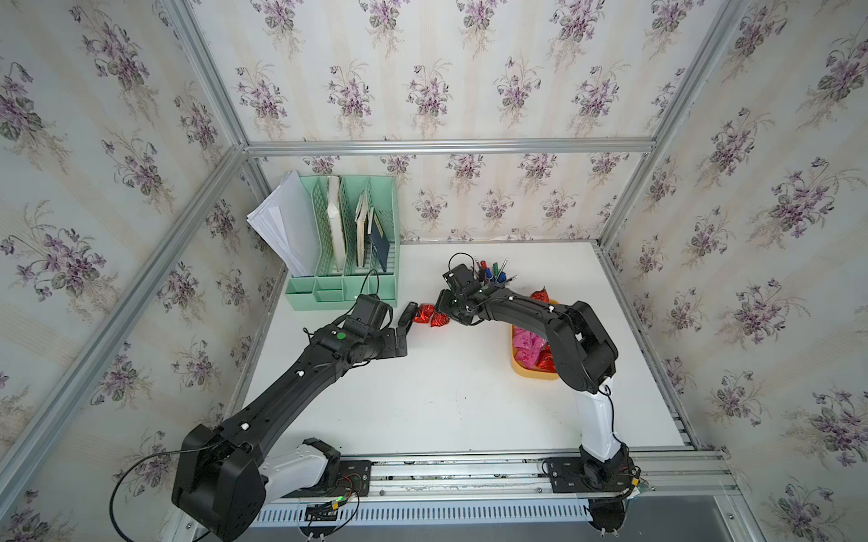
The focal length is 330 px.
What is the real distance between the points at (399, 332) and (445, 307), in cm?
17.7
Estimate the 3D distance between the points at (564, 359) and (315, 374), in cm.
39.9
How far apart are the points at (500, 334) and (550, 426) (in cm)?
28.2
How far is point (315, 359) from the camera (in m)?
0.524
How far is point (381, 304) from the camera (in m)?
0.646
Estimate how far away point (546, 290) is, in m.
0.982
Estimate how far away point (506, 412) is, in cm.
85.4
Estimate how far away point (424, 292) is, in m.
1.097
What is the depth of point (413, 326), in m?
1.004
